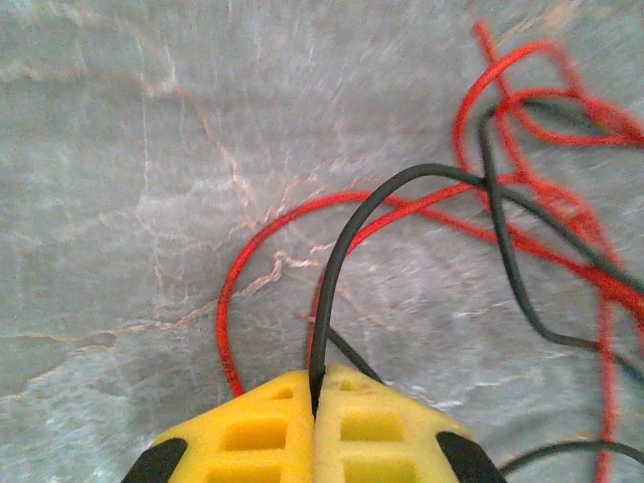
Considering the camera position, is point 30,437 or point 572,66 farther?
point 572,66

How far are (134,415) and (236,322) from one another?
39 millimetres

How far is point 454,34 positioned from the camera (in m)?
0.149

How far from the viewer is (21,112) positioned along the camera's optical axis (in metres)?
0.115

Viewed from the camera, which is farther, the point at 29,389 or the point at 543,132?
the point at 543,132

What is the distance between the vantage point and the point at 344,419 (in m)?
0.069

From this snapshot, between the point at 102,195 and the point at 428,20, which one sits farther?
the point at 428,20

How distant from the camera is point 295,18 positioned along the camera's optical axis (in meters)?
0.136

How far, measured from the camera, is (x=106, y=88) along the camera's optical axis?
4.76 inches

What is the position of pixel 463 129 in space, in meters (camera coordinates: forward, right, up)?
(0.147, 0.054, 0.042)

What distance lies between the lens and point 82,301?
0.377 feet

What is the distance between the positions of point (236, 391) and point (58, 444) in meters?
0.051

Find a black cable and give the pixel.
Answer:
(347, 236)

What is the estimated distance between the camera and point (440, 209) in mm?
142

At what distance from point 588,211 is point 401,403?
13.0cm

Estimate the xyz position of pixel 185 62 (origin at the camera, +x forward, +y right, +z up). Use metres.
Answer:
(0.127, -0.042, 0.058)

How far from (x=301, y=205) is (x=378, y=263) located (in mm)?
33

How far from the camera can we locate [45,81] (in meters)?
0.117
